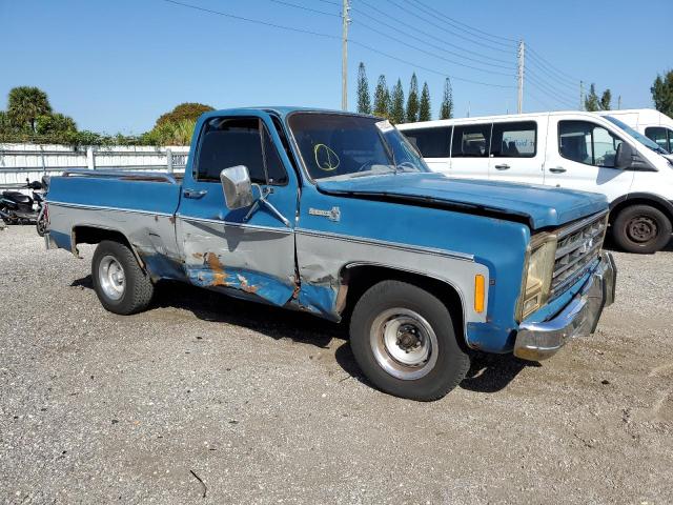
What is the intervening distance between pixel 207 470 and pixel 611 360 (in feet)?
10.7

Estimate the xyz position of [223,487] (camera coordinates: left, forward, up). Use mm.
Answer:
(592, 2824, -1230)

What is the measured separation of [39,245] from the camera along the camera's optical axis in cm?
993

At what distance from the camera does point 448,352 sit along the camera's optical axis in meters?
3.40

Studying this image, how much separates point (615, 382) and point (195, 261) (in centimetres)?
347

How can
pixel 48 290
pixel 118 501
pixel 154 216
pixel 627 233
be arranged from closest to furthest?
pixel 118 501, pixel 154 216, pixel 48 290, pixel 627 233

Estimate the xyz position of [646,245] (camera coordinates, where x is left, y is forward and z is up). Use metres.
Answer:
(-4.95, 8.62, 0.11)

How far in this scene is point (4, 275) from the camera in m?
7.43

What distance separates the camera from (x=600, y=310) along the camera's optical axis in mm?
3838

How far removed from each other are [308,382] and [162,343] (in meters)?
1.58

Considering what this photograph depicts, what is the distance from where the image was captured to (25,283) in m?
6.96

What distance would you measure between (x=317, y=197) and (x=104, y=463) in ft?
6.96

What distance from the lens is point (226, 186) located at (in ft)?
12.2

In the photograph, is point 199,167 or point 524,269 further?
point 199,167

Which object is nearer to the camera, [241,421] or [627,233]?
[241,421]

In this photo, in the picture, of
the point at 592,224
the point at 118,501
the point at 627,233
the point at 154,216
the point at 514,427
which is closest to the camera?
the point at 118,501

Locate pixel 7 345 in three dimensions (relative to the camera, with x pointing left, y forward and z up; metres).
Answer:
(2.93, 4.80, -0.83)

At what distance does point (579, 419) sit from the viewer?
3.45m

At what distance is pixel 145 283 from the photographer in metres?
5.38

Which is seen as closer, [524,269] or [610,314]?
[524,269]

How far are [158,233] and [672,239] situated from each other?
920 centimetres

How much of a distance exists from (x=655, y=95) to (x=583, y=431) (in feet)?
175

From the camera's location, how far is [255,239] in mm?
4191
